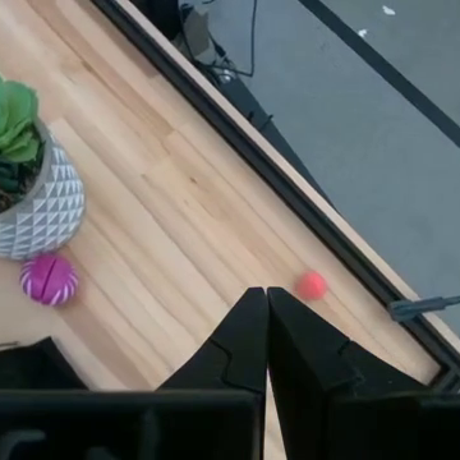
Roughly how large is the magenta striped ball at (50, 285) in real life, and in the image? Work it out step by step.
Physical span: about 5.2 cm
Edges: (38, 257), (59, 304)
Apparent span = sqrt((59 - 38)^2 + (304 - 257)^2) = 51 px
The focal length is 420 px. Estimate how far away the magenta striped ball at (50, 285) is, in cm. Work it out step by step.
Depth = focal length * physical span / apparent span = 420 * 5.2 / 51 = 42.8 cm
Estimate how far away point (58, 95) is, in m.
0.516
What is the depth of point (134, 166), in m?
0.498
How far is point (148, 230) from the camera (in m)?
0.476
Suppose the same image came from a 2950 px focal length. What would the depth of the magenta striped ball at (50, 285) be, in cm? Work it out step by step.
Depth = focal length * physical span / apparent span = 2950 * 5.2 / 51 = 300.8 cm
